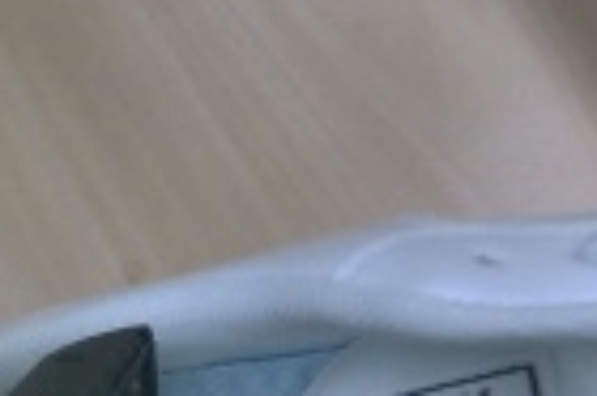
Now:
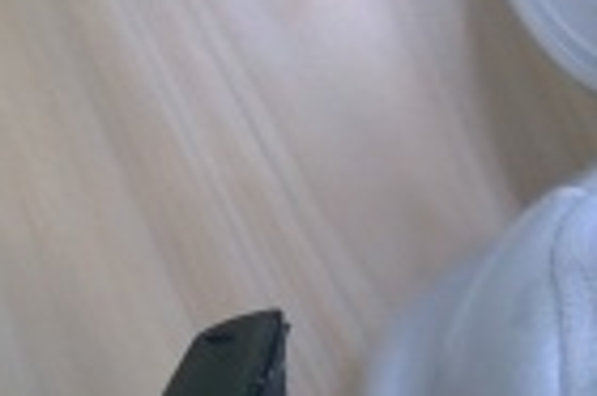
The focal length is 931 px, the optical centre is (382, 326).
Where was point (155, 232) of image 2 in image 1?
out of view
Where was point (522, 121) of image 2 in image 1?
out of view
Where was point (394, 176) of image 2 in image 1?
out of view
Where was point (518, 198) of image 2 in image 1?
out of view
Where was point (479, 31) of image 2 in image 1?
out of view
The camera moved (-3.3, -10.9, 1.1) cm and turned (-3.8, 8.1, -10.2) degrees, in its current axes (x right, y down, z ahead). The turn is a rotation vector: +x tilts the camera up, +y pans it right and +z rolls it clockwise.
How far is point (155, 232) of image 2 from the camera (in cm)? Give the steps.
Same point in image 1: out of view, so can't triangulate
Depth by eye ≈ 21.7 cm
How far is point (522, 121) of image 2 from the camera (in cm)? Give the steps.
Same point in image 1: out of view, so can't triangulate
Depth by eye ≈ 22.7 cm
